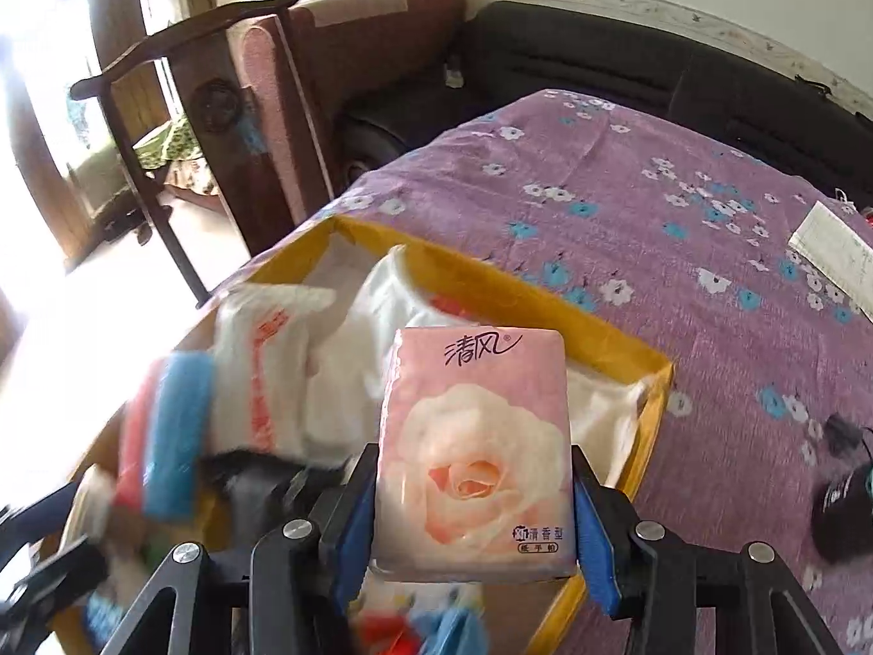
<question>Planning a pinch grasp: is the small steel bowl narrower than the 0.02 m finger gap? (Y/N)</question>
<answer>I don't see the small steel bowl anywhere in the frame.</answer>
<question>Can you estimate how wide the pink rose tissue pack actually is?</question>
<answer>Probably around 0.052 m.</answer>
